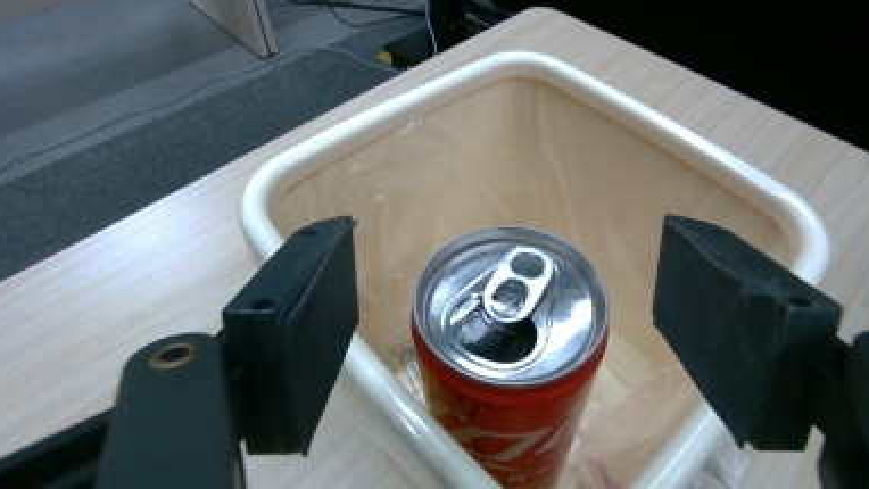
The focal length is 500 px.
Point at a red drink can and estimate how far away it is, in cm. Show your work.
Pixel: (508, 324)
Edge pixels: (413, 320), (591, 382)
Size in the image = √((591 − 413)² + (382 − 320)²) = 188 px
True size ≈ 5.0 cm
Distance = focal length × true size ÷ size in the image = 500 × 5.0 ÷ 188 = 13.3 cm
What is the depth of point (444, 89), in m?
0.21
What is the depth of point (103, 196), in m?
1.20
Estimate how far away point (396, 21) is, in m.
1.76
